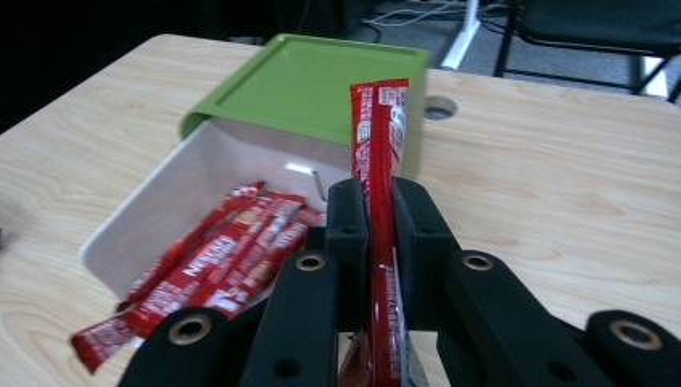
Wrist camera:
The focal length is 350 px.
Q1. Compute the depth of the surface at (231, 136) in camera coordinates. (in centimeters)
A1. Around 26 cm.

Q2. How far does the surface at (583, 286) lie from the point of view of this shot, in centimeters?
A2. That's 26 cm.

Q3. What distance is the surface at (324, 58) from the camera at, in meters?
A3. Estimated at 0.28 m.

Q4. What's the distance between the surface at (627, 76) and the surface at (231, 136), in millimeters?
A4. About 1727 mm, straight-line.

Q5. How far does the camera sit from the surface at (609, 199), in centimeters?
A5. The camera is 31 cm from the surface at (609, 199).

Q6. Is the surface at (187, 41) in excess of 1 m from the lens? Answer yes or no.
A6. no

